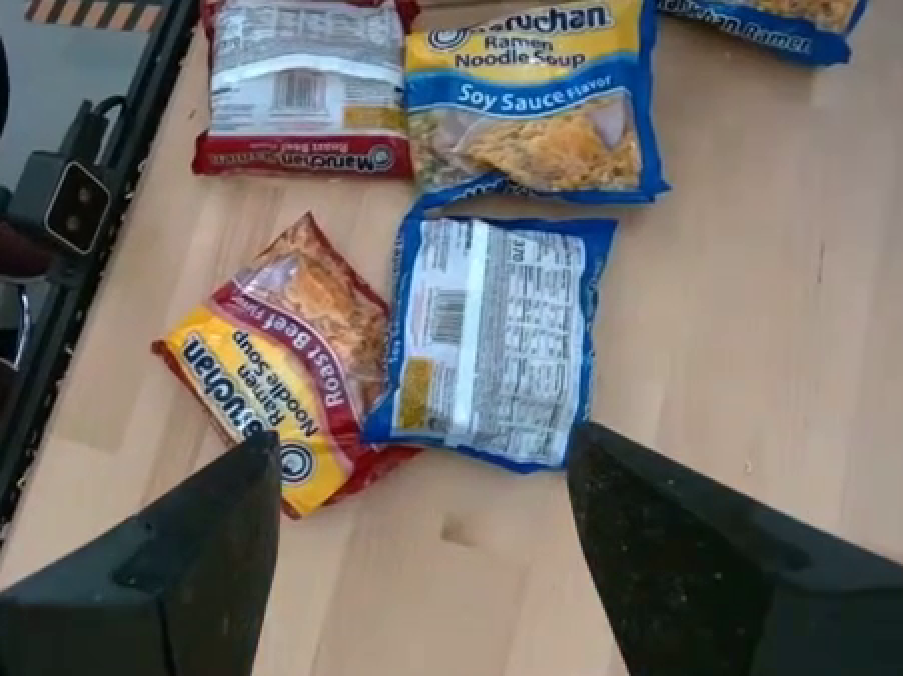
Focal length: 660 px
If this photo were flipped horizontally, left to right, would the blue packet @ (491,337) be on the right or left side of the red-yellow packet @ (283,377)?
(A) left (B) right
(A) left
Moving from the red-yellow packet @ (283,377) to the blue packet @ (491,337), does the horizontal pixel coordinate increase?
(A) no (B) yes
(B) yes
